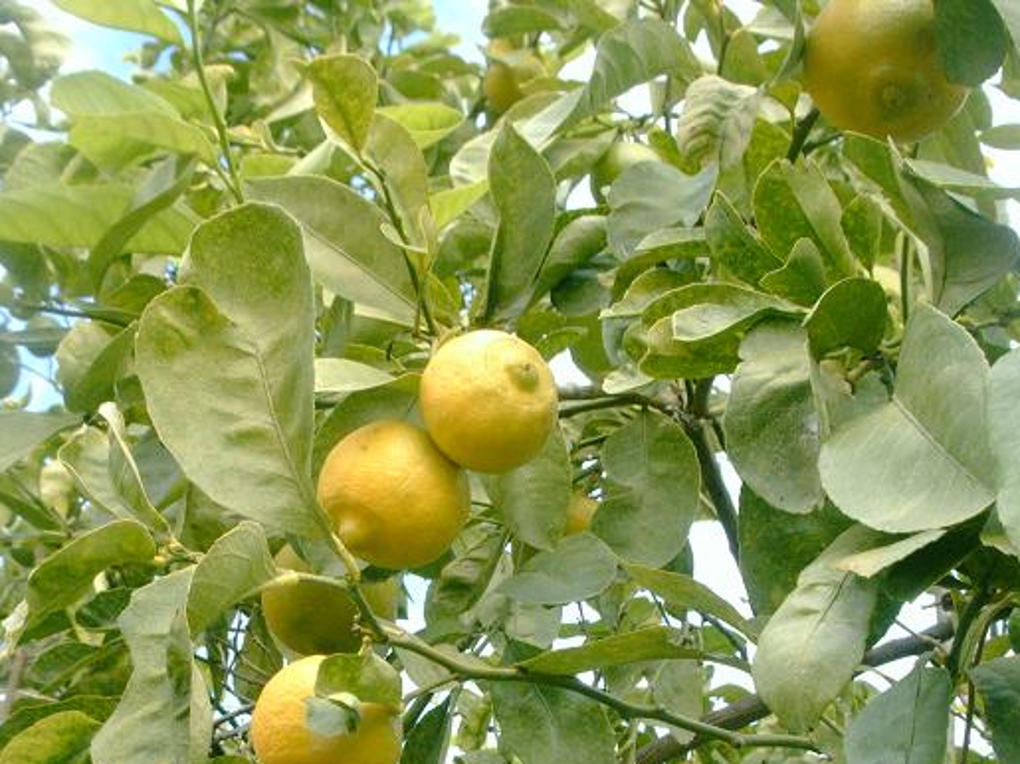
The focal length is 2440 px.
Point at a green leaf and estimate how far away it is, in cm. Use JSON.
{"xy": [236, 367], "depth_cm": 95.3}
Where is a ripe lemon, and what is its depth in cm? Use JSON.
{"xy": [317, 751], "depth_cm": 103.7}
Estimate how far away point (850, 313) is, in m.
0.953
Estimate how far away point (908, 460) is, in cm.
88.8
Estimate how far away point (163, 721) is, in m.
0.970
